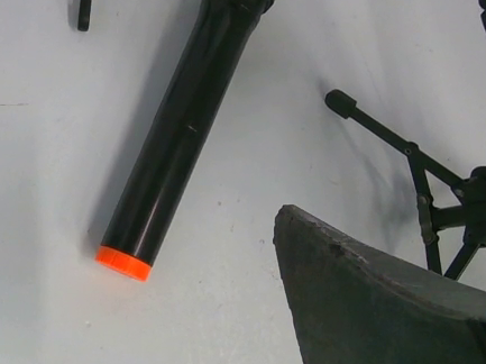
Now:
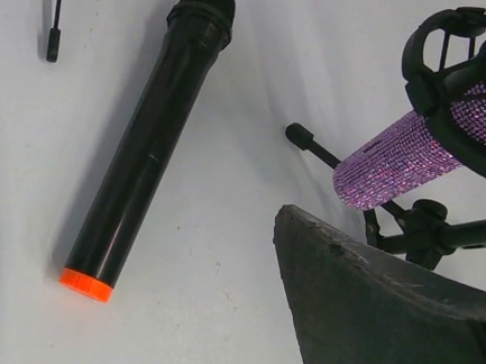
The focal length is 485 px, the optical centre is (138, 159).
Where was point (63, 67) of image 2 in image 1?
[95, 36]
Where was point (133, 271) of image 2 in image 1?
[172, 248]
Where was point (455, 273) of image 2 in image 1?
out of view
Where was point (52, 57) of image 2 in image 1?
[83, 26]
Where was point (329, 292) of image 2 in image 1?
on the gripper
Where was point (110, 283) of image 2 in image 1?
[148, 261]
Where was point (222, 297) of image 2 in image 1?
[267, 275]
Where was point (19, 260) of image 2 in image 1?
[54, 237]
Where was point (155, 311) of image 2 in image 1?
[196, 290]
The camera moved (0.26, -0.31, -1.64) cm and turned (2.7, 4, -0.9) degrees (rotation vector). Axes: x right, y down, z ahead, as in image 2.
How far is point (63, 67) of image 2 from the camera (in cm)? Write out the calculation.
In image 1: (95, 36)
Lens distortion: small
Without the rotation = (95, 36) rotated by (-2.7, -4, 0.9) degrees = (63, 58)
Disparity in y = 58 - 67 = -9 px, too small to triangulate
Depth by eye ≈ 34.7 cm
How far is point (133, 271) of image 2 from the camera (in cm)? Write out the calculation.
In image 1: (172, 248)
Lens distortion: small
Without the rotation = (172, 248) rotated by (-2.7, -4, 0.9) degrees = (137, 272)
Disparity in x = 137 - 133 = 4 px, too small to triangulate
Depth by eye ≈ 31.9 cm
